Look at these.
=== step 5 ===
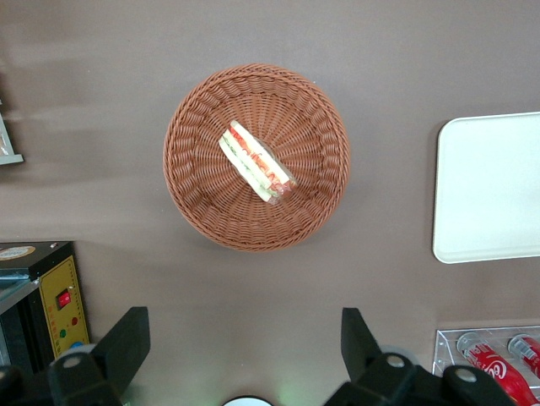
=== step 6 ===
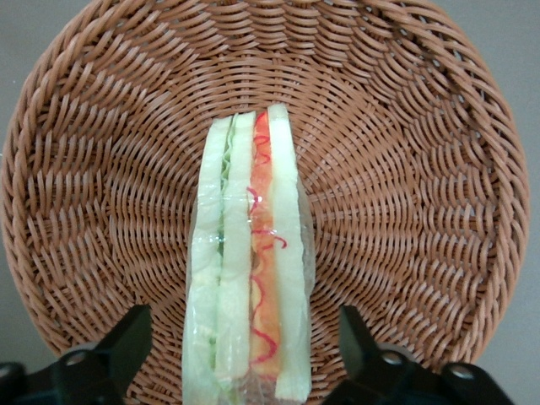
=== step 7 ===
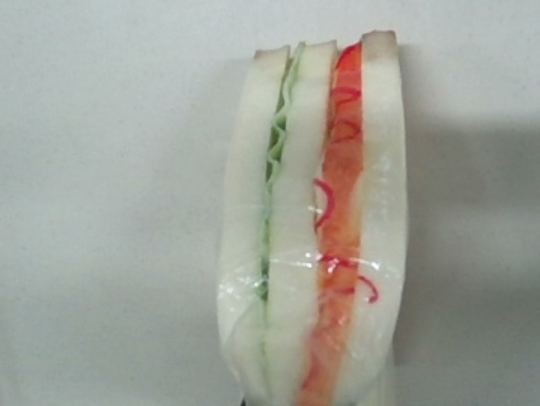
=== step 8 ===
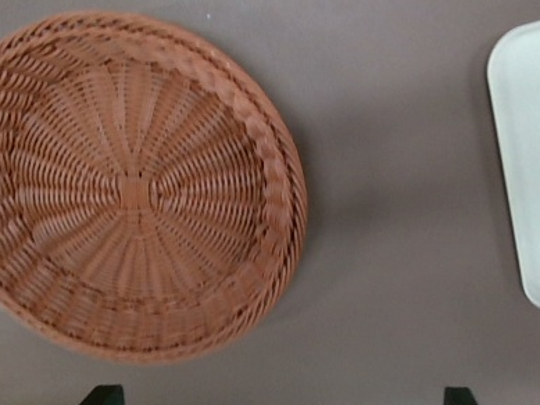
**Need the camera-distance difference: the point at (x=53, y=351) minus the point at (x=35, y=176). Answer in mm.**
74 mm.

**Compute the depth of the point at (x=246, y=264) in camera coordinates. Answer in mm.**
488 mm.

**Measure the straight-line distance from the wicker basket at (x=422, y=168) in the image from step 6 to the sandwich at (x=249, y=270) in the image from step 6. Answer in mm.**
139 mm.

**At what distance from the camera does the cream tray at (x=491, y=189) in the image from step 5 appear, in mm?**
585 mm.

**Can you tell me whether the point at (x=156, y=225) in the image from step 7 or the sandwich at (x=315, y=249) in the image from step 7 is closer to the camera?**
The sandwich at (x=315, y=249) in the image from step 7.

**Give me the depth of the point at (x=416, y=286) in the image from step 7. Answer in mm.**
219 mm.

